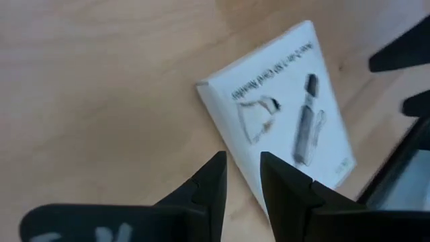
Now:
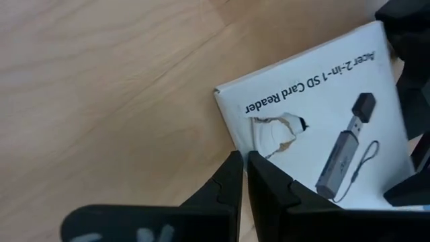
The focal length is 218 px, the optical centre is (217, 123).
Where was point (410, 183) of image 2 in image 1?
moved
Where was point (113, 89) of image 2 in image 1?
[101, 83]
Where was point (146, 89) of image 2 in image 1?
[129, 88]
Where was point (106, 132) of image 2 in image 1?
[89, 119]
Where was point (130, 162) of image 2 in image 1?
[106, 147]
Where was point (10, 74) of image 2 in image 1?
[12, 59]
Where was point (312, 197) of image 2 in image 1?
on the gripper
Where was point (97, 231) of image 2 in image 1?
on the gripper
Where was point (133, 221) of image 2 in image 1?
on the gripper
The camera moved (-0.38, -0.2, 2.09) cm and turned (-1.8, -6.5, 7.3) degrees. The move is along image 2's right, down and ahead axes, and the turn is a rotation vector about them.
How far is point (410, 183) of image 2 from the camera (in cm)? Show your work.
In image 1: it moved, so can't triangulate
Depth ≈ 11.5 cm
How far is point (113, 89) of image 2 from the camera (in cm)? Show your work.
In image 1: (101, 83)
Lens distortion: small
With the camera's turn undone = (101, 83) rotated by (1.8, 6.5, -7.3) degrees = (126, 91)
Parallax in x = 126 - 113 = 13 px
Pixels from centre = 126 - 217 = -91 px
Depth = (focal length * move right - pixels from centre * move ahead) / parallax = (218 * (-0.38) - (-91) * 2.09) / 13 = (-82.84 - (-190.19)) / 13 = 107.35 / 13 = 8.3 cm
